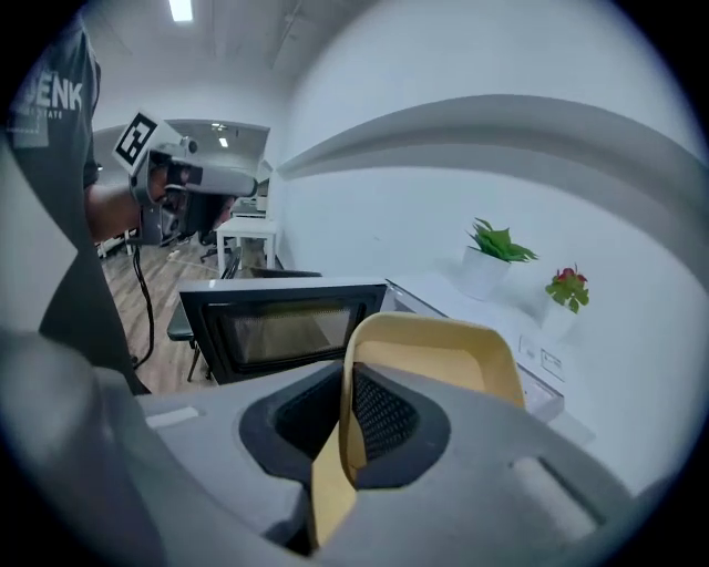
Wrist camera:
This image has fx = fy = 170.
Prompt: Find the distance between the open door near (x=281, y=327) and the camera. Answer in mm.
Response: I'd say 275 millimetres.

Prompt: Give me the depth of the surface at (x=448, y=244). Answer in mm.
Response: 525 millimetres.

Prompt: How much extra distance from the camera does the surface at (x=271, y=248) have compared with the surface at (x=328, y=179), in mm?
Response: The surface at (x=271, y=248) sits 425 millimetres further back.

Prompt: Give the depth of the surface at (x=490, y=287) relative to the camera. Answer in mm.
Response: 300 millimetres, roughly.

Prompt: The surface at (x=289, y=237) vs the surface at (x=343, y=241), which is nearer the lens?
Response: the surface at (x=343, y=241)

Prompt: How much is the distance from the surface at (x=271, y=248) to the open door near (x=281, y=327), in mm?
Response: About 1538 millimetres.

